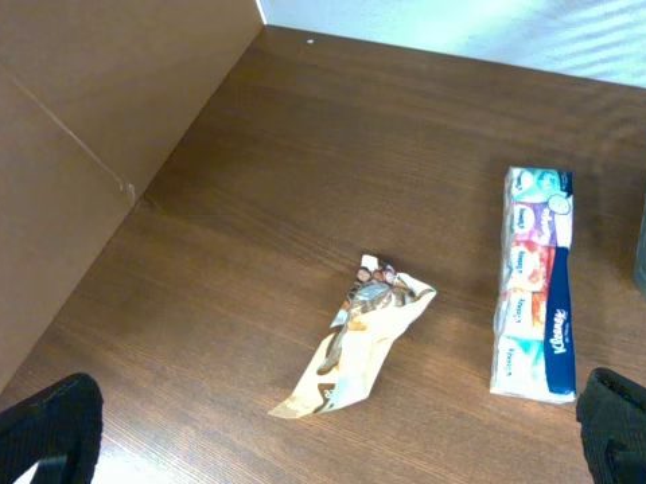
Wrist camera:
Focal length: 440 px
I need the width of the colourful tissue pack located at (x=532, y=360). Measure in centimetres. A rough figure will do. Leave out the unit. 7
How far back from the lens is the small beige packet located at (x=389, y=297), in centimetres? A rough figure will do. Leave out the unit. 48
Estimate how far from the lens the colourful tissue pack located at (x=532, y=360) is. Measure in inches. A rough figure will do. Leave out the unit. 17
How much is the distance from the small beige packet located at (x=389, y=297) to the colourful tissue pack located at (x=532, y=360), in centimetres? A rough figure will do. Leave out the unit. 16
